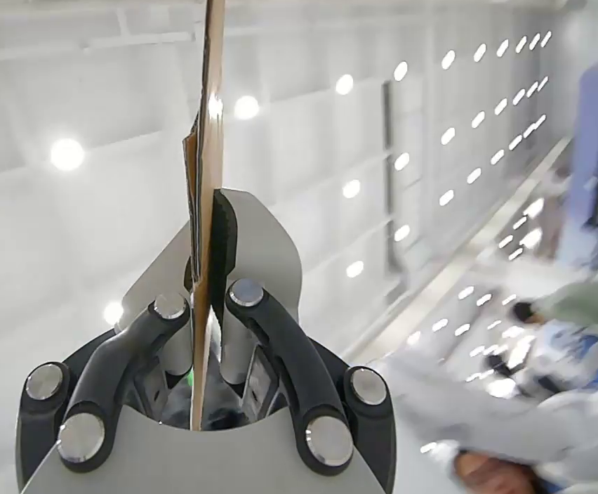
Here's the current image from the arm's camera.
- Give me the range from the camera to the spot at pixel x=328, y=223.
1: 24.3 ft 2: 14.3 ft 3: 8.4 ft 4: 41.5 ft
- 2
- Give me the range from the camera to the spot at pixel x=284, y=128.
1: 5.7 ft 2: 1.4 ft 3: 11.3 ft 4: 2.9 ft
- 3
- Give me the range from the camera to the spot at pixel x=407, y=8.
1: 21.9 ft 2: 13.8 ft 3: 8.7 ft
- 2
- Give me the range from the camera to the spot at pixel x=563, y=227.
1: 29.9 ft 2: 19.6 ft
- 2
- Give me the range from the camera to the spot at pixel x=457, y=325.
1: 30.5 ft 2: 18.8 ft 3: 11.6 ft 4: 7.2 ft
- 2
